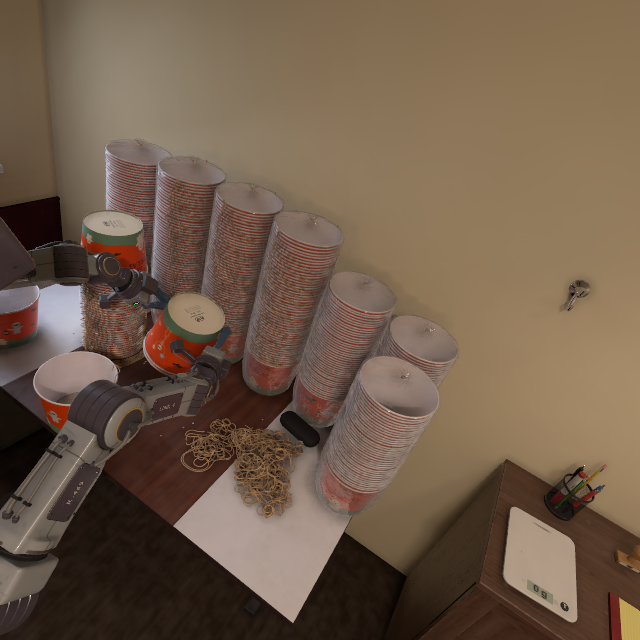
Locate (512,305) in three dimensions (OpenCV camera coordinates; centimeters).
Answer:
(48.9, -3.7, 110.3)

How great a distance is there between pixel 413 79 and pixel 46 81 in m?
1.364

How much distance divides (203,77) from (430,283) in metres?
0.882

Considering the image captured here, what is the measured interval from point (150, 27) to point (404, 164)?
0.872 metres

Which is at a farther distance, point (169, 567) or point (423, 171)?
point (169, 567)

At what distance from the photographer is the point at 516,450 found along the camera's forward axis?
127.0cm

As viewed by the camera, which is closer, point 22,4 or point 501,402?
point 501,402

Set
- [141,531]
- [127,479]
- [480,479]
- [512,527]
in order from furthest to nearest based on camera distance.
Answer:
[141,531] > [480,479] > [512,527] > [127,479]

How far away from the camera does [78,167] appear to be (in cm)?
168.8

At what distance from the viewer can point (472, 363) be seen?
48.15 inches

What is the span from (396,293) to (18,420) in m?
1.526

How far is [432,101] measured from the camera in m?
0.999

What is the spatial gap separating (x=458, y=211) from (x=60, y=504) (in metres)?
0.990

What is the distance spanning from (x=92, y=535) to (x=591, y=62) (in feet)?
6.503

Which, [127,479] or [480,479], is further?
[480,479]

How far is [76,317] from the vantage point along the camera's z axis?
137.9 cm

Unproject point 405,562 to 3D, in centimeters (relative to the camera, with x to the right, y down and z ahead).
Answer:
(33.9, 96.0, 172.0)

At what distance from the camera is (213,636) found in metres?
1.423

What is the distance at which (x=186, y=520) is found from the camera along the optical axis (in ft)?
3.212

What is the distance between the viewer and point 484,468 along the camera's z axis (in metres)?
1.351

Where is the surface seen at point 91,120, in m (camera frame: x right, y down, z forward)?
(-0.815, -0.711, 1.549)

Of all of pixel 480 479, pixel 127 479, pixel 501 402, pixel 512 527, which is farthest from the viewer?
pixel 480 479

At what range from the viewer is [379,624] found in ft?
5.205
